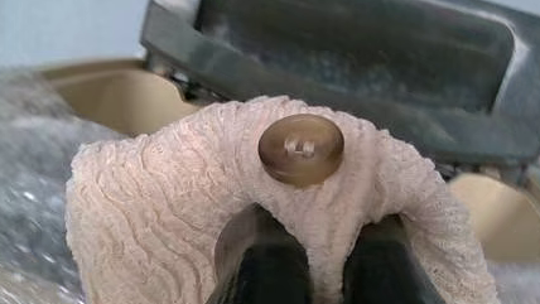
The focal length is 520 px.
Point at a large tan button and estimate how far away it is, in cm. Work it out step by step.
Location: (300, 148)
Endpoints: (259, 151), (342, 151)
Size in the image = 342 - 259 = 83 px
Actual size ≈ 1.4 cm
Depth = focal length * actual size / size in the image = 520 * 1.4 / 83 = 8.8 cm
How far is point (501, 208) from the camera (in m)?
0.467
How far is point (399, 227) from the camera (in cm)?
7.7
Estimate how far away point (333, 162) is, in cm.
8.2
